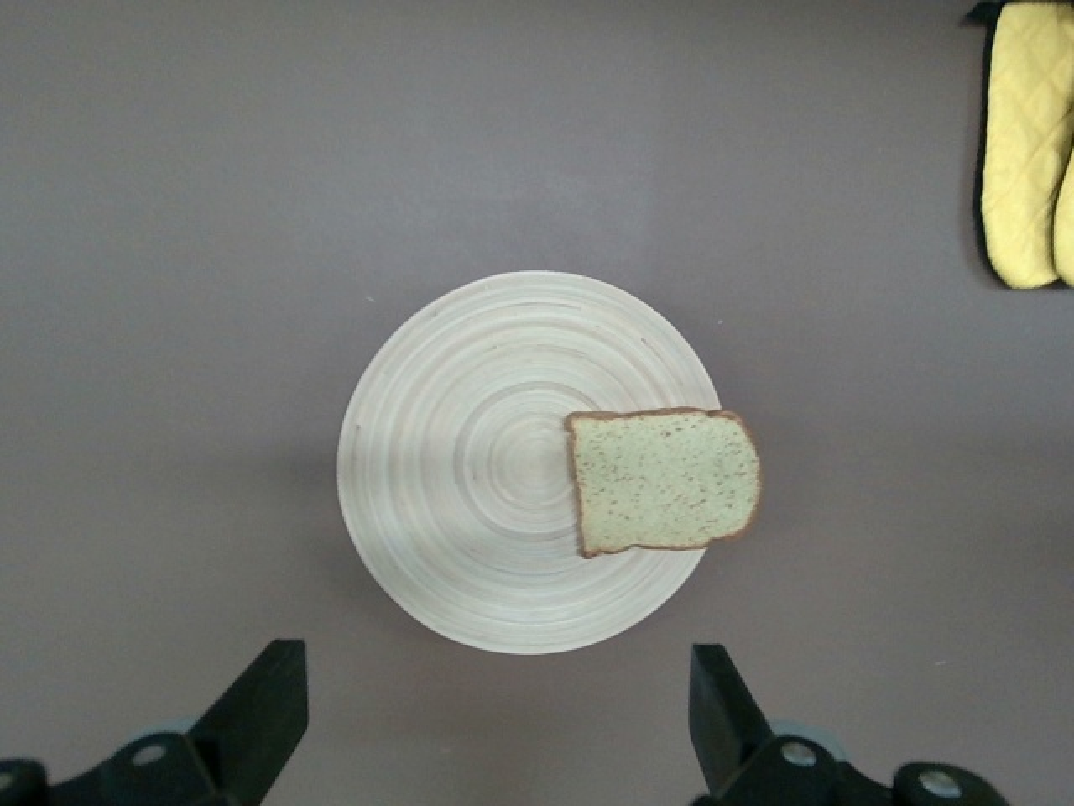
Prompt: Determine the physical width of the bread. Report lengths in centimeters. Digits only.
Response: 14.0

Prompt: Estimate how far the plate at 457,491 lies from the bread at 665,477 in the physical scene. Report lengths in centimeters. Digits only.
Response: 16.3

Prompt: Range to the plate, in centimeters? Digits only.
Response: 51.6

